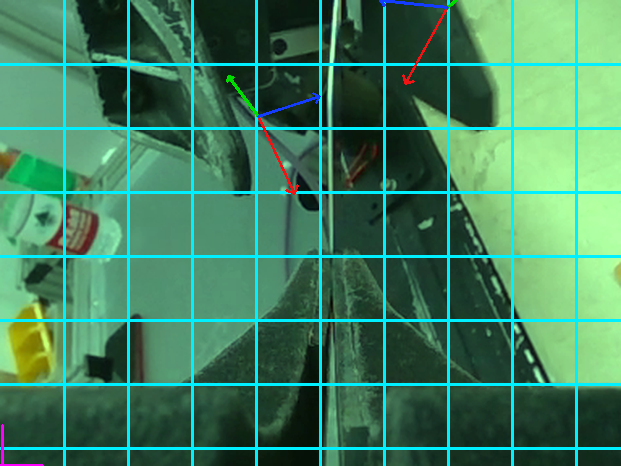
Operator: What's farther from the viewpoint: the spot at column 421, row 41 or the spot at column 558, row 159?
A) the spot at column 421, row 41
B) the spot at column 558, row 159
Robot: B)
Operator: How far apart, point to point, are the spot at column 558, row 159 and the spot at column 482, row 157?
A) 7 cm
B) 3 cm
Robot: A)
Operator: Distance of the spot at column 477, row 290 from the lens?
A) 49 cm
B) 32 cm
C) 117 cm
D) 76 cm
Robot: A)
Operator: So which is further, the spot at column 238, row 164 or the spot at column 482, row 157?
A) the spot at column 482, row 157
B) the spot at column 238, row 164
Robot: A)
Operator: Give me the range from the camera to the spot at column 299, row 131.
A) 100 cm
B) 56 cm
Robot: B)
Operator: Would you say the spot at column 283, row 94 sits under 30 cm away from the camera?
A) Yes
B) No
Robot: B)
